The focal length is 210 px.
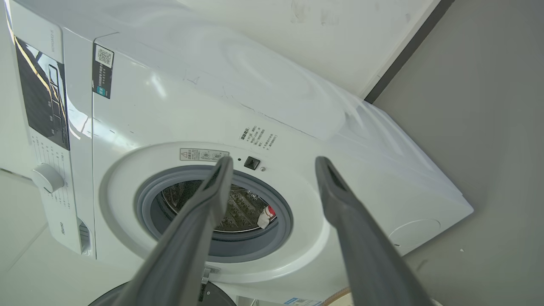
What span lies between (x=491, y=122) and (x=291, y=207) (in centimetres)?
50.6

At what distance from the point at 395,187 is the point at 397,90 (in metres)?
0.591

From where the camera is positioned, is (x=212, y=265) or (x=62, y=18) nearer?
(x=62, y=18)

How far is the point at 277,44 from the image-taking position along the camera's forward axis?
798mm

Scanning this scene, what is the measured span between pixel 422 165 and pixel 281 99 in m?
0.378

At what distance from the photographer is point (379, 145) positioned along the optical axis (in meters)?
0.440

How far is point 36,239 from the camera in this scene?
2.882ft

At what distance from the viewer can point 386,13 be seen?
2.338 feet

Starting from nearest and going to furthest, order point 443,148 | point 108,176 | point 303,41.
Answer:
point 108,176, point 443,148, point 303,41

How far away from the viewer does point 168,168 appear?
37.3 cm

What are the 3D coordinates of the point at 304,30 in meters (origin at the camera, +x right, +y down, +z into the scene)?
(0.125, -0.439, 0.767)

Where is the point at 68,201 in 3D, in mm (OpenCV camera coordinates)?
(-418, 107, 420)

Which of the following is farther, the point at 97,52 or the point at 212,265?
the point at 212,265

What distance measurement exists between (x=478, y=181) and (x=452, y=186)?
0.055 metres

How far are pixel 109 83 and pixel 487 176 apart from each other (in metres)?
0.717

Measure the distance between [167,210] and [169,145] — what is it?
28.8cm

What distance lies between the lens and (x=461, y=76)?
0.577m

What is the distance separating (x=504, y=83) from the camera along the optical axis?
0.466m

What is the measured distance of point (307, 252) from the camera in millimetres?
529

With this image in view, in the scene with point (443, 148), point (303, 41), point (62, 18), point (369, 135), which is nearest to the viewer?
point (62, 18)

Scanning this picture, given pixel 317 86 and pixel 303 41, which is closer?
pixel 317 86

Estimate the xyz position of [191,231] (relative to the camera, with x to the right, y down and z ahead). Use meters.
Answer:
(-0.026, 0.027, 0.069)

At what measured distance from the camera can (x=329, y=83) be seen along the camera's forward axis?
0.724m
